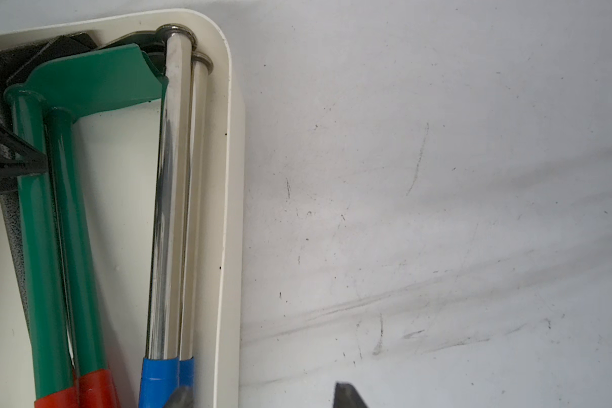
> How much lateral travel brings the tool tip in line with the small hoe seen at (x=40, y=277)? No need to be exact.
174 millimeters left.
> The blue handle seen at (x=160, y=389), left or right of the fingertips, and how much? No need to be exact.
71 millimeters left.
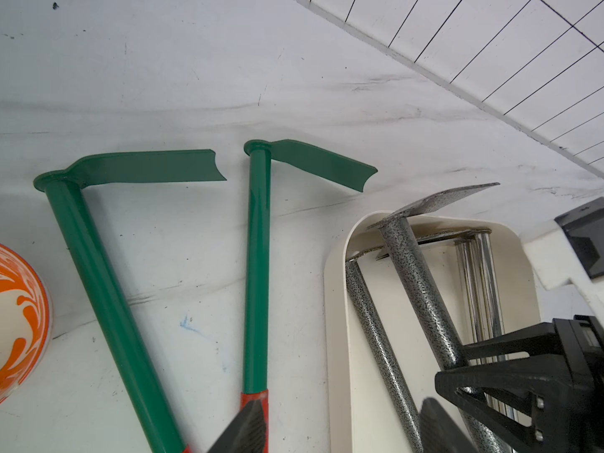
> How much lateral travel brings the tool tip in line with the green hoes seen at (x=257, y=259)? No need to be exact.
70 millimeters left.
